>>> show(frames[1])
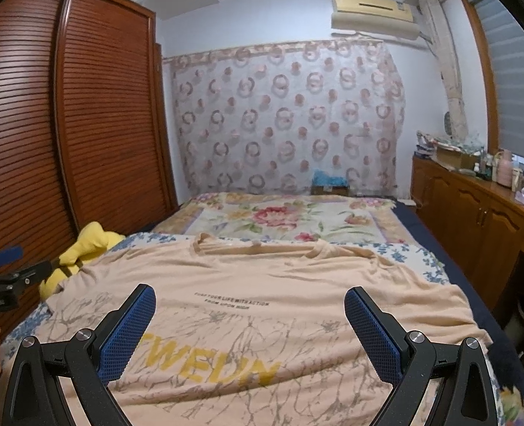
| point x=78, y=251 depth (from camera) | 21.2 inches. |
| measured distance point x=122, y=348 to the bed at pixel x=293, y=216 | 48.6 inches. |
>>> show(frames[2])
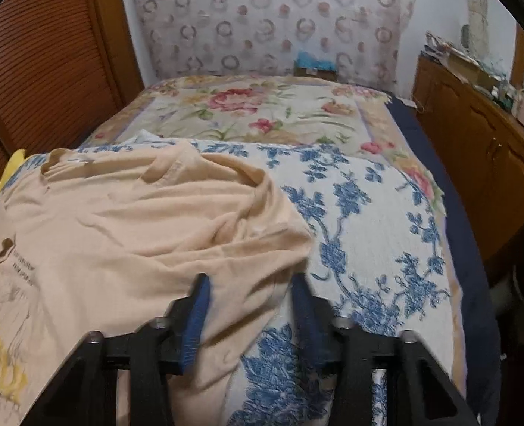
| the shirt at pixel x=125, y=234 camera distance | 5.8 inches. |
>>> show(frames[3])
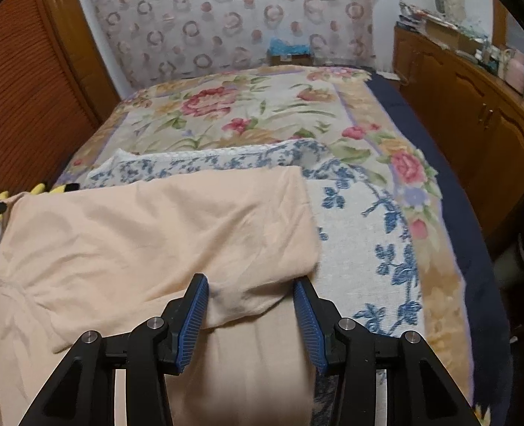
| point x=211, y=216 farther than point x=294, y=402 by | 2.5 inches. |
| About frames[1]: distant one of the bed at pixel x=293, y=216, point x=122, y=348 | The bed at pixel x=293, y=216. |
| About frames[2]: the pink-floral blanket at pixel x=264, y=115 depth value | 32.5 inches. |
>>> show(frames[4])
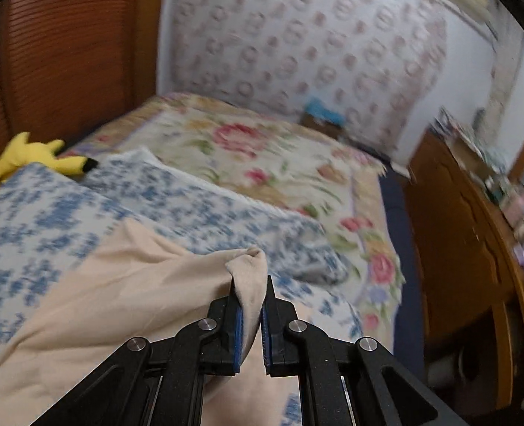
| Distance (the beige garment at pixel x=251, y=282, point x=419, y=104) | 82.1 inches. |
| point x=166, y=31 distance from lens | 58.1 inches. |
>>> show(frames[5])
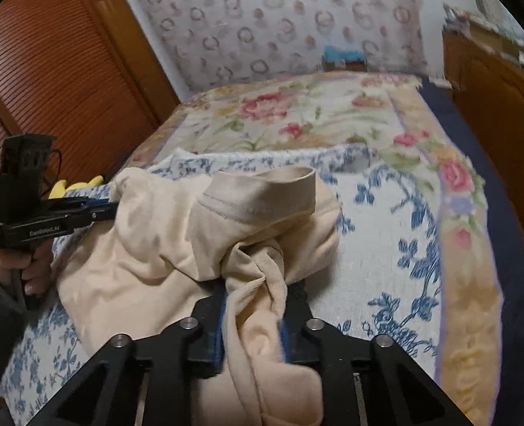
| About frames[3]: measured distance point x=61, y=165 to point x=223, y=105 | 32.1 inches. |
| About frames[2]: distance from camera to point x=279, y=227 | 4.8 inches. |
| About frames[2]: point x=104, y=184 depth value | 7.4 inches. |
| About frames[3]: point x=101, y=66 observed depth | 53.2 inches. |
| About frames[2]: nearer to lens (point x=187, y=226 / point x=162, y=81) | Point x=187, y=226. |
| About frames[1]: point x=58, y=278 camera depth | 17.4 inches. |
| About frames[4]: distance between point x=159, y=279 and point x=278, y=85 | 74.5 inches. |
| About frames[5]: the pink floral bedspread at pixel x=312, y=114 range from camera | 31.4 inches. |
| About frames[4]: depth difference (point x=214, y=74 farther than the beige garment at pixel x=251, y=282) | 64.3 inches. |
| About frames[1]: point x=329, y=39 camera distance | 63.9 inches. |
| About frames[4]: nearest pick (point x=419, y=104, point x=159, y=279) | Point x=159, y=279. |
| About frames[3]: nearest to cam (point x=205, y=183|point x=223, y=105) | Point x=205, y=183. |
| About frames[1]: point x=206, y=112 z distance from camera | 82.0 inches. |
